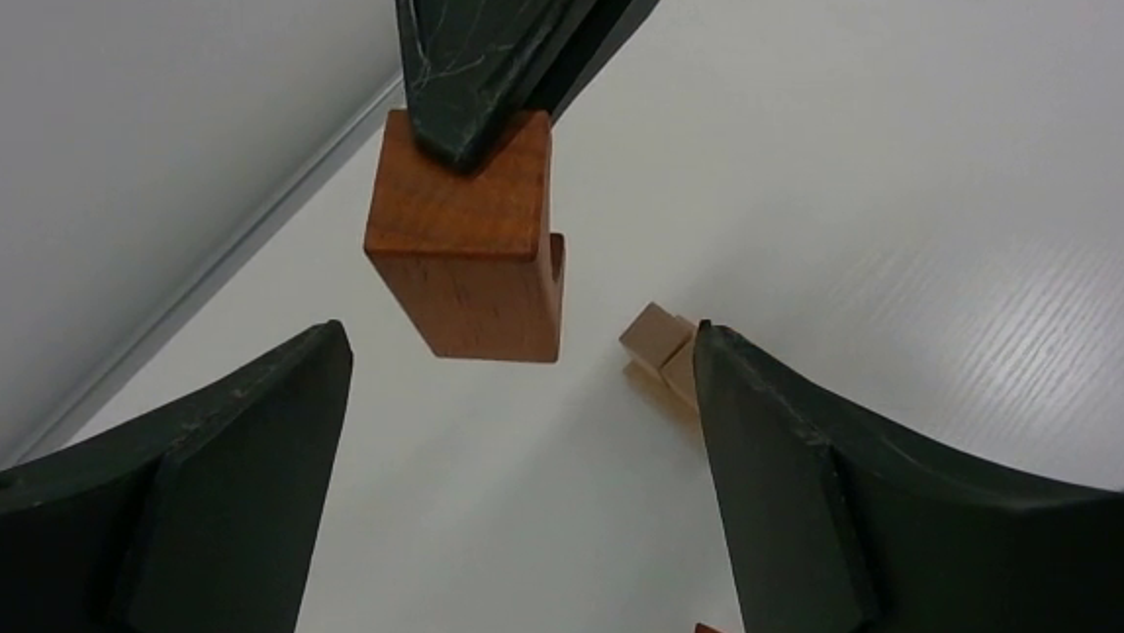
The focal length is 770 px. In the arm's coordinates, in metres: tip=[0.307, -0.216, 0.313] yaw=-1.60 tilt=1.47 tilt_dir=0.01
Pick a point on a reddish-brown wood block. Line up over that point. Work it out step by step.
Reddish-brown wood block: pixel (463, 247)
Where the gripper would land: (517, 345)
Gap right in the image ~ 0.003 m
Gap up in the image ~ 0.003 m
Image right, in the arm's axes = (cos(yaw), sin(yaw)) = (cos(-1.60), sin(-1.60)) = (-0.029, -1.000)
Image up, in the arm's axes = (-sin(yaw), cos(yaw)) = (1.000, -0.029)
Move = gap right * image right + gap up * image up = 0.003 * (-0.029, -1.000) + 0.003 * (1.000, -0.029) = (0.003, -0.003) m
Goal = tip + move = (0.307, -0.216) + (0.003, -0.003) = (0.310, -0.219) m
Distance to move = sqrt(0.003**2 + (-0.003)**2) = 0.004 m
Lined up already (within 0.02 m)? 0.004 < 0.02, so yes
